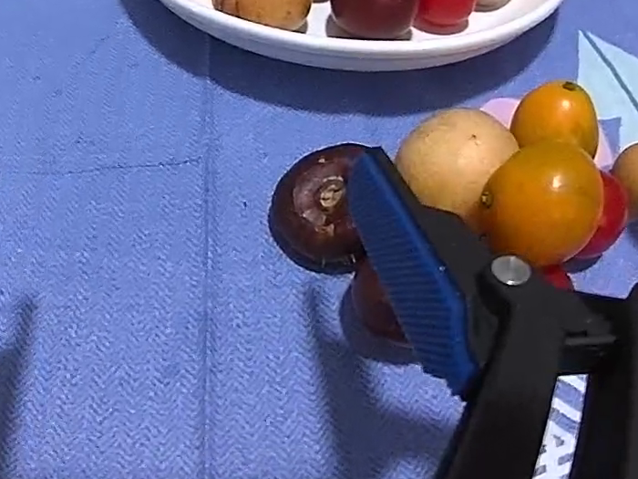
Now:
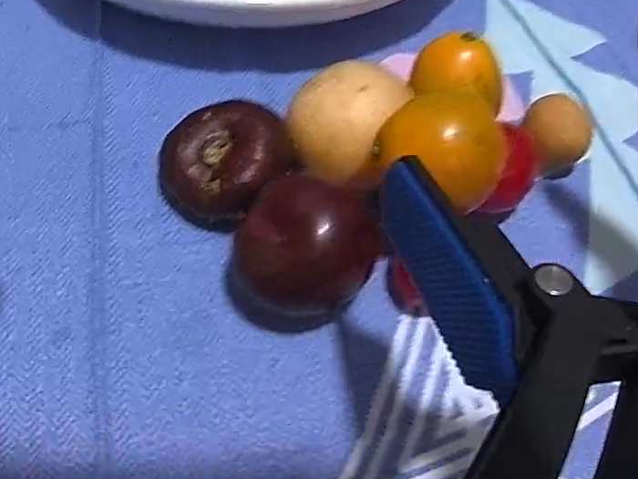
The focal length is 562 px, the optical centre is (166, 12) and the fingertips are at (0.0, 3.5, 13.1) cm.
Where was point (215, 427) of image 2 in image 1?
[317, 462]
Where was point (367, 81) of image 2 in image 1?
[476, 130]
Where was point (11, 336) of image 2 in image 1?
[119, 371]
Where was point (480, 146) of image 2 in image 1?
[583, 197]
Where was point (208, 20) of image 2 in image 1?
[317, 62]
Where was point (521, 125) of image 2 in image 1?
[612, 172]
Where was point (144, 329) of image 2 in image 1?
[252, 368]
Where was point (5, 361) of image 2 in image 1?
[111, 396]
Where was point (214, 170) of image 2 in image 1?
[328, 214]
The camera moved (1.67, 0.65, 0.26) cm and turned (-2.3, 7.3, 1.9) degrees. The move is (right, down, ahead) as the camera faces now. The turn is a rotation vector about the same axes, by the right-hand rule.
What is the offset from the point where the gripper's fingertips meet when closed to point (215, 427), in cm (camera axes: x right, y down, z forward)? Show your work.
Match in image 1: (317, 462)
Lens distortion: too large to triangulate
Depth by eye ≈ 11.8 cm
Right of the camera ≈ 1.3 cm
Down from the camera ≈ 10.9 cm
From the fingertips = (right, down, depth) - fingertips = (1.3, 10.9, 11.8) - (0.0, 3.5, 13.1) = (1.3, 7.4, -1.3) cm
Between the fingers? no
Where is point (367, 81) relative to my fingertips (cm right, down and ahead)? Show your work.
Match in image 1: (476, 130)
Lens distortion: too large to triangulate
Depth by eye ≈ 17.0 cm
Right of the camera ≈ 6.4 cm
Down from the camera ≈ 2.2 cm
From the fingertips = (right, down, depth) - fingertips = (6.4, 2.2, 17.0) - (0.0, 3.5, 13.1) = (6.4, -1.3, 3.9) cm
Between the fingers? no
